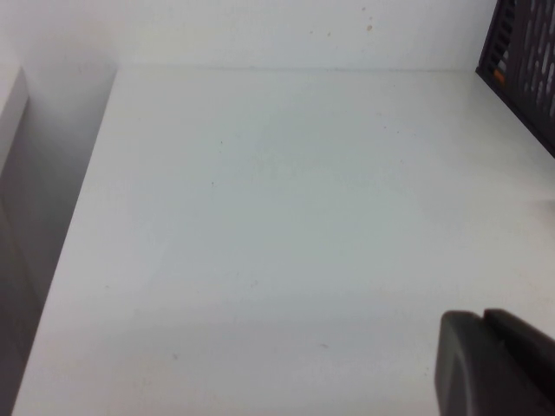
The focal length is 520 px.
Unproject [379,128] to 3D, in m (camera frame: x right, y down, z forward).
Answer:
(0.095, -0.079, 0.475)

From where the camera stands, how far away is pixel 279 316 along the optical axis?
303mm

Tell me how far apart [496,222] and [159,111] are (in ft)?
0.979

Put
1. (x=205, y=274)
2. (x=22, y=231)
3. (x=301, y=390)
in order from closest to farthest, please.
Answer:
(x=301, y=390) < (x=205, y=274) < (x=22, y=231)

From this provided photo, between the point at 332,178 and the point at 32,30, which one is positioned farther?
the point at 32,30

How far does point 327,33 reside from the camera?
1.813 feet

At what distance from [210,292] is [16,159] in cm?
40.4

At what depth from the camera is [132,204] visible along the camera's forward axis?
1.225 feet

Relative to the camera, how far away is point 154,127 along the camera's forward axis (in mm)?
454

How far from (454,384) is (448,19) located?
0.539m

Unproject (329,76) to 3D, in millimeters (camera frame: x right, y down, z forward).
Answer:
(58, -146, 552)

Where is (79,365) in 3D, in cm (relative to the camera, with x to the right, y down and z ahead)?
(-10.0, 7.7, 27.1)

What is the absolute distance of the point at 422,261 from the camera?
0.344 m

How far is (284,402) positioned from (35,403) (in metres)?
0.120

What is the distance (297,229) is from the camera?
0.362 metres

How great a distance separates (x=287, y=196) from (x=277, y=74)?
206mm

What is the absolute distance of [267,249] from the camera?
1.133ft

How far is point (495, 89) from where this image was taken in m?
0.553

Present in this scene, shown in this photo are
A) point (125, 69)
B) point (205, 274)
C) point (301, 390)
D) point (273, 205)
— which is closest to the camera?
point (301, 390)

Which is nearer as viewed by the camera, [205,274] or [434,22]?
[205,274]

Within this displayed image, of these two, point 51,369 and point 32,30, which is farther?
point 32,30

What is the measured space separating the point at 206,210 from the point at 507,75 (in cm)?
35.2

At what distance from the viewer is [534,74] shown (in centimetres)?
48.6
